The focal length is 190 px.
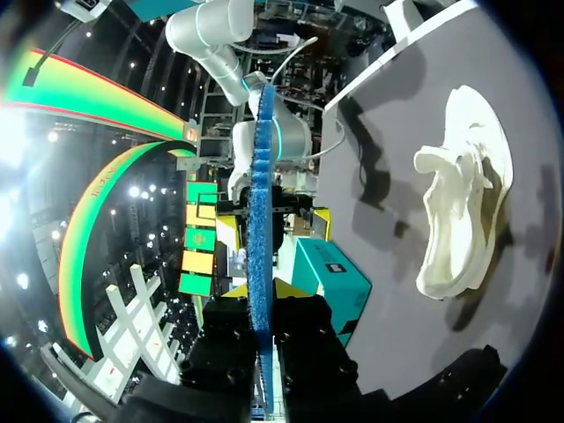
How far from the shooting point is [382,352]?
0.293 m

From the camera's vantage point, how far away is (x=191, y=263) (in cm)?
597.0

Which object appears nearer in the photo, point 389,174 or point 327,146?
point 389,174

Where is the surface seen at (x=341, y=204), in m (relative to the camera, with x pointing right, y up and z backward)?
(0.246, 0.023, -0.673)

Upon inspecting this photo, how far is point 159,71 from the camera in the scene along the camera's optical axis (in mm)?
3223

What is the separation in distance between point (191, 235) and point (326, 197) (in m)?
6.134

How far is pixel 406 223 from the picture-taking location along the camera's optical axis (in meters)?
0.321

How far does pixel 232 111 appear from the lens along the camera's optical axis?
2125 mm

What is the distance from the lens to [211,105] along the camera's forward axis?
206.1 cm

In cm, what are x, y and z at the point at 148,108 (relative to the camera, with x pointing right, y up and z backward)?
(-294.8, 236.3, -307.6)

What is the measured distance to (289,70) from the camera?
230.2cm

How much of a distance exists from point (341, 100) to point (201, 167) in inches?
223.11

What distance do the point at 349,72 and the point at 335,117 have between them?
1965 mm

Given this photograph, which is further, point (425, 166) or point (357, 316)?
point (357, 316)

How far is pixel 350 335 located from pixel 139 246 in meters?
5.643

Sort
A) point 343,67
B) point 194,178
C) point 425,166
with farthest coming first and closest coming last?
point 194,178
point 343,67
point 425,166

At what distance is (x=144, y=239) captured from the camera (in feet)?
14.671

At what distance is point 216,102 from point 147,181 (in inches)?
147.23

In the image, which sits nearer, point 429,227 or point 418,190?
point 429,227

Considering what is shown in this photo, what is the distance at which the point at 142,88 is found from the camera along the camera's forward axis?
2979mm

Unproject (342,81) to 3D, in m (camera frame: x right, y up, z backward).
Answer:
(0.930, 1.820, -2.037)

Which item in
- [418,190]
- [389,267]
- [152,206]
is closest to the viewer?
[418,190]

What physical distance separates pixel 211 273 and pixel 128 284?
2.993 m
